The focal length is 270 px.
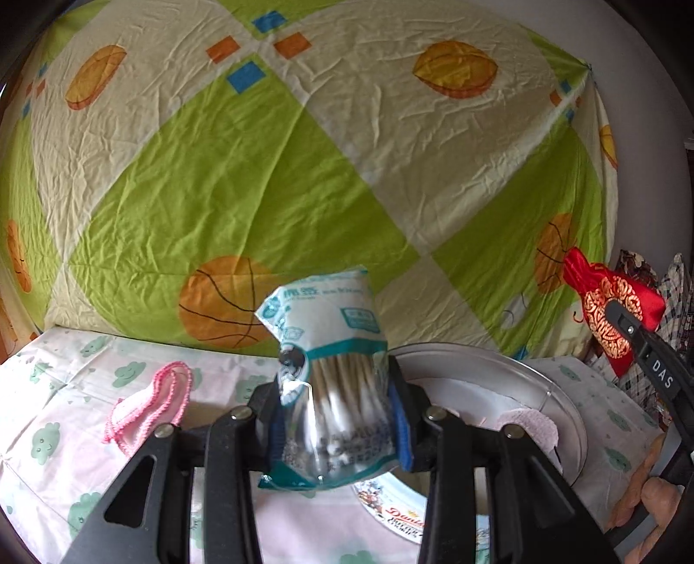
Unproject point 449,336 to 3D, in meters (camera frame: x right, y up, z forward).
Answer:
(0.182, -0.066, 0.410)

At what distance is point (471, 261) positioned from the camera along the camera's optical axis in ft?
1.208

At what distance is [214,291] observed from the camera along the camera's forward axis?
30.7 cm

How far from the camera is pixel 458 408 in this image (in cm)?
29.7

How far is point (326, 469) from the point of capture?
0.075 metres

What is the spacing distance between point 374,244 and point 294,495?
0.285 m

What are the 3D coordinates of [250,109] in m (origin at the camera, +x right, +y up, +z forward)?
(-0.102, 0.216, 0.237)

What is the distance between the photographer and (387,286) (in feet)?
1.171

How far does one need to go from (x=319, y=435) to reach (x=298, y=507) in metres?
0.156

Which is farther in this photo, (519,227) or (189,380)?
(519,227)

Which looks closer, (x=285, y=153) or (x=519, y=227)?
(x=285, y=153)

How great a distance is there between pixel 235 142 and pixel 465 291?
1.267 ft

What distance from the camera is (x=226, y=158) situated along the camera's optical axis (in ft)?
0.830

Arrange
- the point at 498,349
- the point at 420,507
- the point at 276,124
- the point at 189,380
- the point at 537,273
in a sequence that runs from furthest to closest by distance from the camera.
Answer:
the point at 498,349 → the point at 537,273 → the point at 276,124 → the point at 189,380 → the point at 420,507

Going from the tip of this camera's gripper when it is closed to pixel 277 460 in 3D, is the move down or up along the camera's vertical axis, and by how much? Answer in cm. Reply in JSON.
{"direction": "down", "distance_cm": 2.0}

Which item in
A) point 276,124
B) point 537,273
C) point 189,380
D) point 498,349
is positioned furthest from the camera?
point 498,349

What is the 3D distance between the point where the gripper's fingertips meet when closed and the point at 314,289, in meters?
0.040

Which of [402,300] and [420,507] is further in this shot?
[402,300]

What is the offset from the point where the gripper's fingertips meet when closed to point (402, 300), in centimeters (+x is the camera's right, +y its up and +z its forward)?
(9.1, 3.0, 24.3)

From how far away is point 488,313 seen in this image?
1.318 ft

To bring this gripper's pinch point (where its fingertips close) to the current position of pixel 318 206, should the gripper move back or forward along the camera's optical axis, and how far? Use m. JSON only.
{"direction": "forward", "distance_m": 0.157}

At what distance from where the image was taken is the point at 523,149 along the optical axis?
0.291m

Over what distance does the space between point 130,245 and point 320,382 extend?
337 millimetres

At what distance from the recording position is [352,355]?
0.099 metres

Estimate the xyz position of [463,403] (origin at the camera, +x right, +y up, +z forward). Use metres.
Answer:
(0.166, -0.142, 0.306)

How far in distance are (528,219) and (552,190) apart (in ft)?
0.301

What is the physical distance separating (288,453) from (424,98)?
376 millimetres
